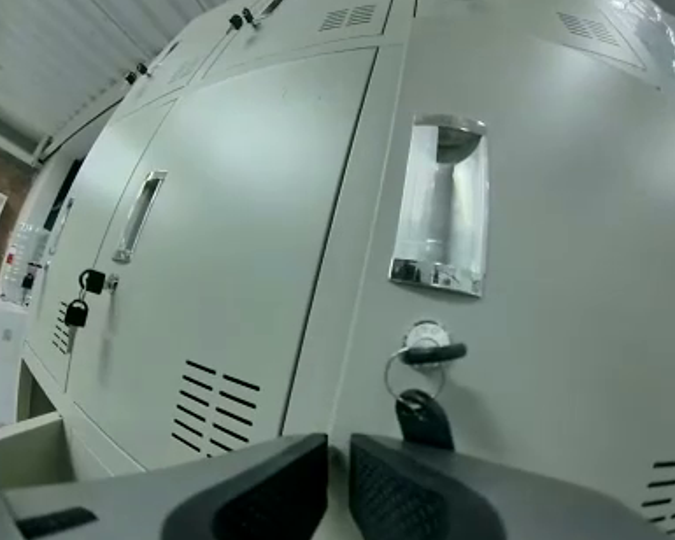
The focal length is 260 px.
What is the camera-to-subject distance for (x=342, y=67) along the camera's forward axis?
0.228 m

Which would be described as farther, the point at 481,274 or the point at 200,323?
the point at 200,323

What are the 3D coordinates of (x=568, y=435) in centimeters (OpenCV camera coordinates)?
(10.7, 7.2, 8.3)

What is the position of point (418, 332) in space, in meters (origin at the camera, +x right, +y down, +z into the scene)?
(0.039, 0.029, 0.120)

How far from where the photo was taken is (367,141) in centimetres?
18.3

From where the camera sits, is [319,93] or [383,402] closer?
[383,402]

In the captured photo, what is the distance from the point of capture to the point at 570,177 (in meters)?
0.127

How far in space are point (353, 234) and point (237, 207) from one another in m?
0.098

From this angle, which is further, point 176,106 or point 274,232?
point 176,106

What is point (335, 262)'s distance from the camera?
156mm

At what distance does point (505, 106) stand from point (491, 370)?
18.1 cm

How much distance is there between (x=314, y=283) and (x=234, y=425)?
10.1 cm

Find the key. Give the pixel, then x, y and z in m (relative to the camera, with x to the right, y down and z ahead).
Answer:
(428, 356), at (0.040, 0.037, 0.107)

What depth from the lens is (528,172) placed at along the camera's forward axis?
5.30 inches

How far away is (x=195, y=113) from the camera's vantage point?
11.14 inches

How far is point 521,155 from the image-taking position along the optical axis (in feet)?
0.460

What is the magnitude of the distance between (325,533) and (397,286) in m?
0.138

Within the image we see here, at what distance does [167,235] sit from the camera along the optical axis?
21.5cm

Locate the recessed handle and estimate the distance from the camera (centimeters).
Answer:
(439,225), 13.4 centimeters
